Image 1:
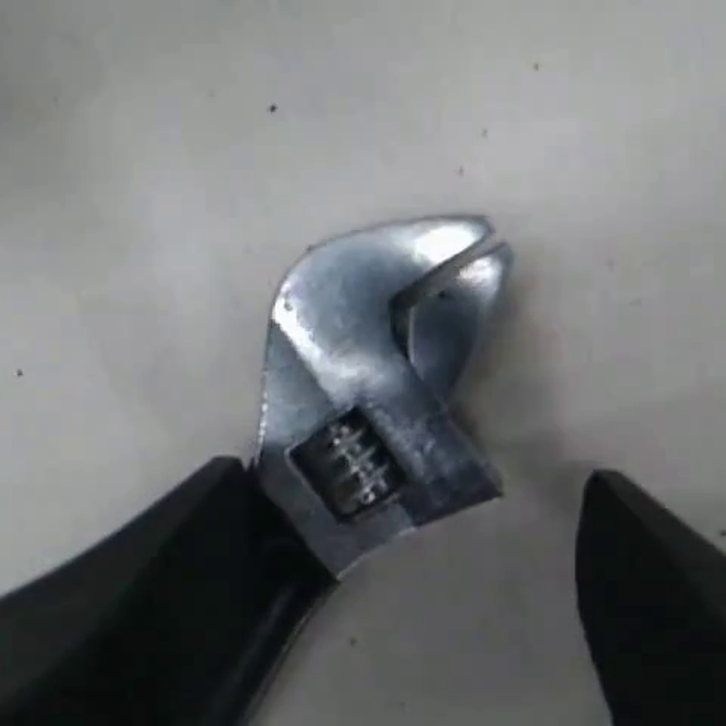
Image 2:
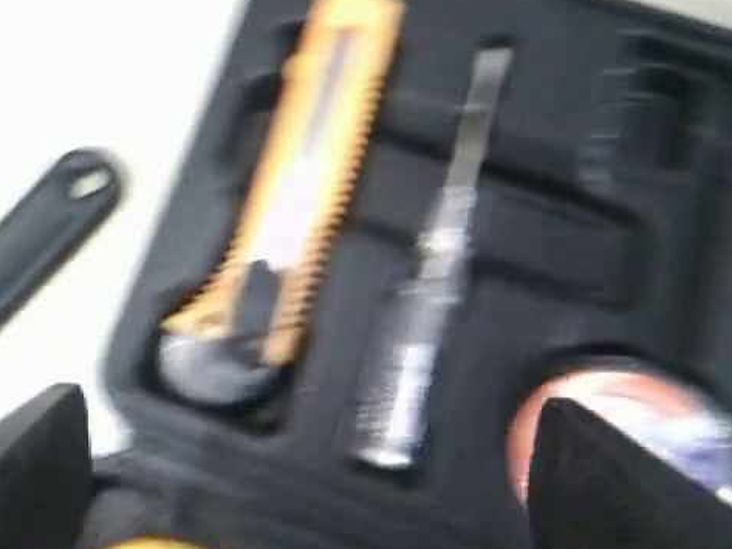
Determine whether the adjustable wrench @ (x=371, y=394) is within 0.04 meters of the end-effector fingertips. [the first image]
Yes.
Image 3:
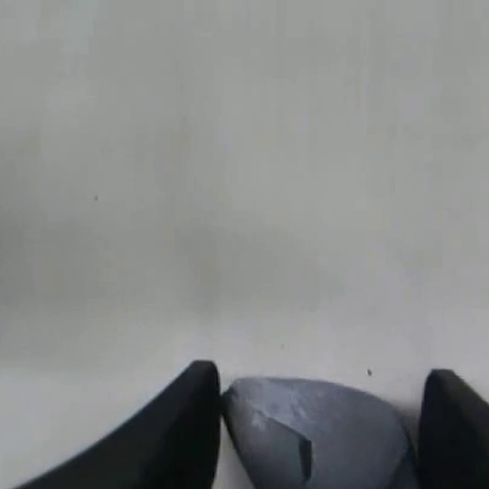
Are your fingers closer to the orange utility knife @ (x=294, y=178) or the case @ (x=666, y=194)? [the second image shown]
Pretty sure it's the orange utility knife.
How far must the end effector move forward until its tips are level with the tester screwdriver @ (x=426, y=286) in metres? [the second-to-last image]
0.10 meters along the approach axis.
